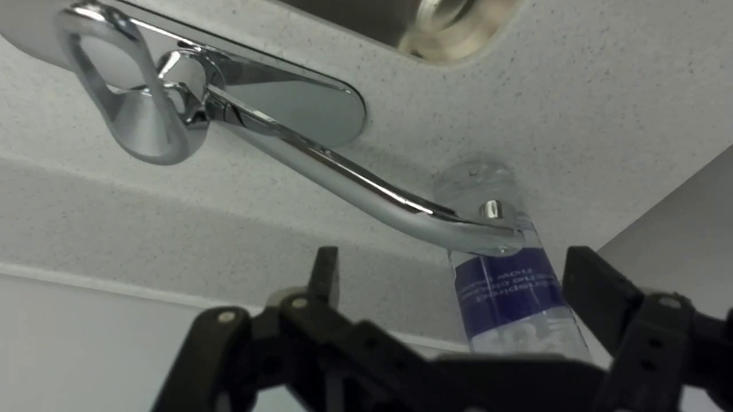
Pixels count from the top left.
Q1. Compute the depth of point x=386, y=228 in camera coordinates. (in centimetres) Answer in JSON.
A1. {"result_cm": 43.5}

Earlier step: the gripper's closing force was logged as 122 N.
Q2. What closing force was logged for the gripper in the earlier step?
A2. The logged closing force was 122 N.

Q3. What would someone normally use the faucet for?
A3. It is used to turn running water on and off at a sink.

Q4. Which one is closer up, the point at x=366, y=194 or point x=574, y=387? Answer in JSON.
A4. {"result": "point x=574, y=387"}

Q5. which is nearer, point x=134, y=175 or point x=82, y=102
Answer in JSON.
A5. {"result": "point x=82, y=102"}

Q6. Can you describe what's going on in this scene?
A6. The camera looks down at a pale speckled countertop with a shiny metal faucet and part of a metal sink basin. A clear plastic object with a dark blue label is near the end of the spout. Black gripper fingers reach in from the bottom of the view.

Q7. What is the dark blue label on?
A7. The clear plastic bottle

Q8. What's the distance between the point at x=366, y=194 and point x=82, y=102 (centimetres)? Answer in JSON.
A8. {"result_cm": 24.6}

